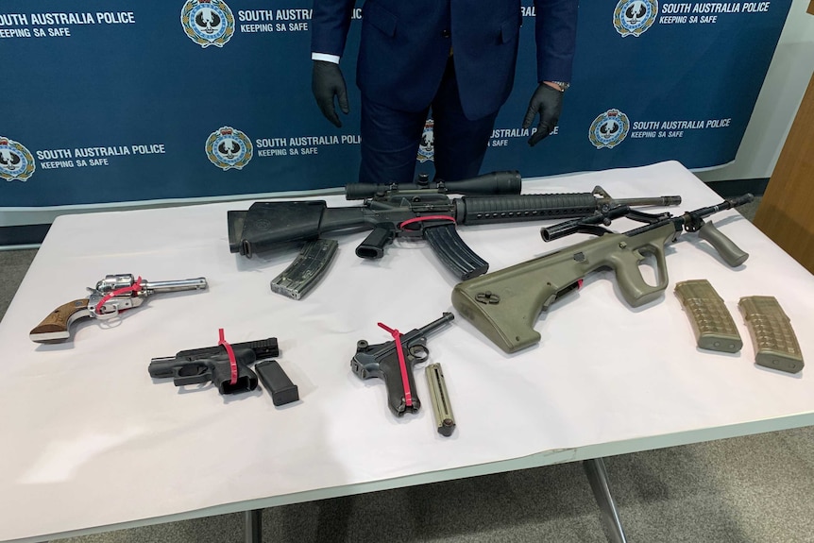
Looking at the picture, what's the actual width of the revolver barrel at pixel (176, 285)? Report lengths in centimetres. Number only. 2.3
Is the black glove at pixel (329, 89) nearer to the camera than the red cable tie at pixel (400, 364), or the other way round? red cable tie
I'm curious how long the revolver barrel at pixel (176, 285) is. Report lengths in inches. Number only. 5.1
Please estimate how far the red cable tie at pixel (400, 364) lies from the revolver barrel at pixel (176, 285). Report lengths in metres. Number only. 0.498
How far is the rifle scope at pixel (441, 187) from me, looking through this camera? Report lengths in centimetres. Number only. 156.8
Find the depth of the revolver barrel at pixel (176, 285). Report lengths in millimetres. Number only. 1379
